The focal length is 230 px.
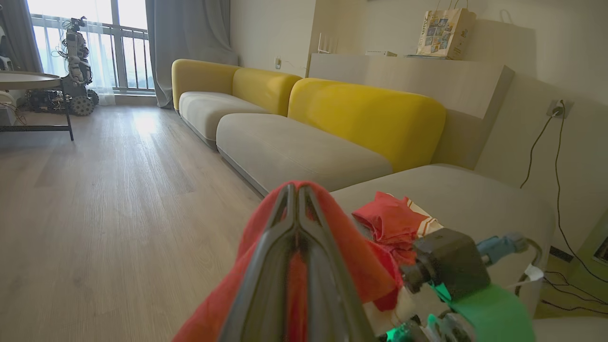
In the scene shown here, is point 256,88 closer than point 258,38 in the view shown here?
Yes

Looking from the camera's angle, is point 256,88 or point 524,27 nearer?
point 524,27

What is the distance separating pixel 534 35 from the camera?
3.672 feet

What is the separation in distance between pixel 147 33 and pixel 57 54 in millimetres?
1042

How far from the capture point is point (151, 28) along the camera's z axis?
287.7 cm

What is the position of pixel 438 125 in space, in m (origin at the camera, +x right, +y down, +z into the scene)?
(0.709, -0.202, 1.196)

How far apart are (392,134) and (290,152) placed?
0.552 m

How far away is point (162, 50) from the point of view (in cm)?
298.3

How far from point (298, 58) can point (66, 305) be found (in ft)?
7.392

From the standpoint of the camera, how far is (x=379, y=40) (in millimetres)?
1837

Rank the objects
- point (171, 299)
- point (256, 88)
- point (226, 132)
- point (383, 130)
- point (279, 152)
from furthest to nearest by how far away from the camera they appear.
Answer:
point (256, 88) → point (226, 132) → point (383, 130) → point (279, 152) → point (171, 299)

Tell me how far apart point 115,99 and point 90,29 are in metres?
0.828

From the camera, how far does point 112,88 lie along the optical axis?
294.8 cm

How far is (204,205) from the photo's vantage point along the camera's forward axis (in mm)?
1175

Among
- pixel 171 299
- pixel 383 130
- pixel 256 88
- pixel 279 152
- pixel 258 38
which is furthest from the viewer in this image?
pixel 258 38

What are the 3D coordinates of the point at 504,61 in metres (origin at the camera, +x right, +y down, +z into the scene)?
(1.124, -0.574, 1.231)

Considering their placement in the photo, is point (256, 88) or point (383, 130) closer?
point (383, 130)

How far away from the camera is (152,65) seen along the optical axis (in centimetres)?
302.2

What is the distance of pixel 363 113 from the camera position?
4.390 feet

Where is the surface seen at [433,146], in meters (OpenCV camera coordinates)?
(0.706, -0.096, 1.236)

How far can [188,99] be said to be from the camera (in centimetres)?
230.3

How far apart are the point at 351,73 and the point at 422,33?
52.3 centimetres

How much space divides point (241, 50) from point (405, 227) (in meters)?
3.430
